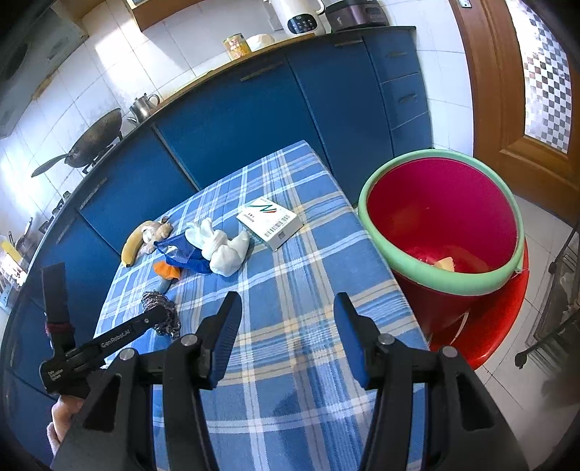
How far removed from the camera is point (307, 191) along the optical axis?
32.0 cm

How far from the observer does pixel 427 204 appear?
34.7 cm

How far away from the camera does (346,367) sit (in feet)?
0.48

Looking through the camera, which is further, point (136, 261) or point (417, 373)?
point (136, 261)

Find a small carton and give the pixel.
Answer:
(270, 221)

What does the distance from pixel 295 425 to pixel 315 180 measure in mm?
312

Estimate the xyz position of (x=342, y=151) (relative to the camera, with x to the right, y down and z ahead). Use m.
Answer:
(0.219, -0.358, 0.842)

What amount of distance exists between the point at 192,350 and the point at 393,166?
351mm

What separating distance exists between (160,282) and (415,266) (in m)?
0.34

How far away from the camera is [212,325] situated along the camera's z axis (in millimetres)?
88

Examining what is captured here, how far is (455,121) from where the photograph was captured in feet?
2.71

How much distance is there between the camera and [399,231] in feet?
1.29

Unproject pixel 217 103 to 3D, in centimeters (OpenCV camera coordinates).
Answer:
(-21.4, -40.6, 55.1)

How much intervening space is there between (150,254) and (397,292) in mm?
461

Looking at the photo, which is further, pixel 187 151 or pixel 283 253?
pixel 187 151

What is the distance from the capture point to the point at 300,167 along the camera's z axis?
1.252 ft

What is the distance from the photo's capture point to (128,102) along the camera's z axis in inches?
28.56

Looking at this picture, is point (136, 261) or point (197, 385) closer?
point (197, 385)
